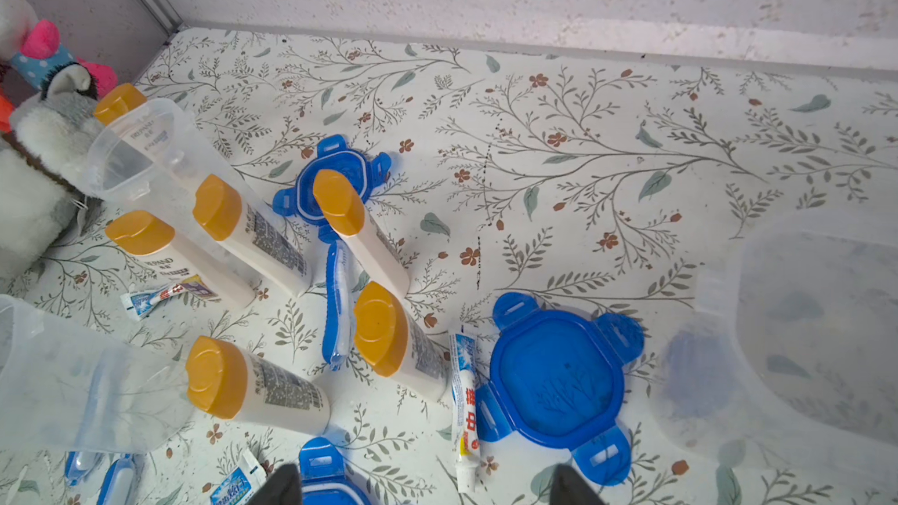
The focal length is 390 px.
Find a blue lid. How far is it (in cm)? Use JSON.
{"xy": [551, 394], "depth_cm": 26.6}
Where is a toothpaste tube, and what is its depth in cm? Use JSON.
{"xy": [462, 345], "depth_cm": 27.9}
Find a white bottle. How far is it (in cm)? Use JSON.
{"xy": [350, 220], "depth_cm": 23.2}
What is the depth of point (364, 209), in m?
0.246
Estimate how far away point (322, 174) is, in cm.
24.4
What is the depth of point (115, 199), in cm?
26.2
